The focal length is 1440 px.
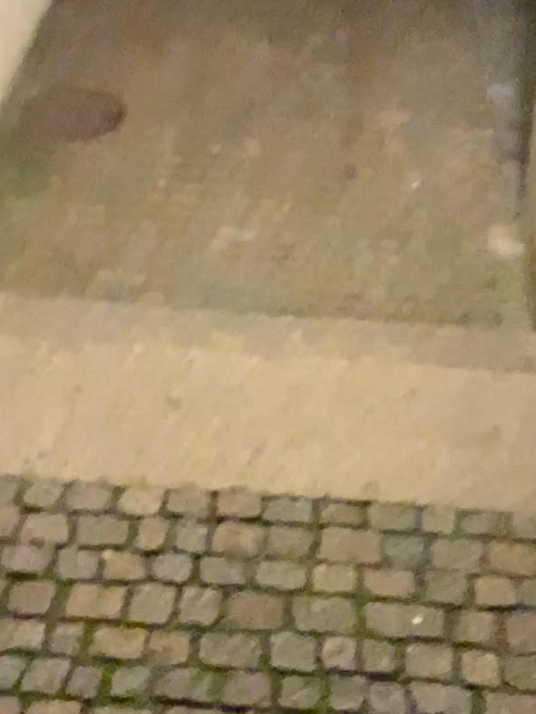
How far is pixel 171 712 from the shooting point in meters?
1.65

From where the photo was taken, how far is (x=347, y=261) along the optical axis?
11.3 feet

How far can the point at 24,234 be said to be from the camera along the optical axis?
3484 mm

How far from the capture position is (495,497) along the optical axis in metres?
1.98

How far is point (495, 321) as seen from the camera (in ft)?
10.5

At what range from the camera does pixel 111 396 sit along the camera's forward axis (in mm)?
2179

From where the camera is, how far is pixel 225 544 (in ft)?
6.22

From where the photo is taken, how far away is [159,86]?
4.20 m

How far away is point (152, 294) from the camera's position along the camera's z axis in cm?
325
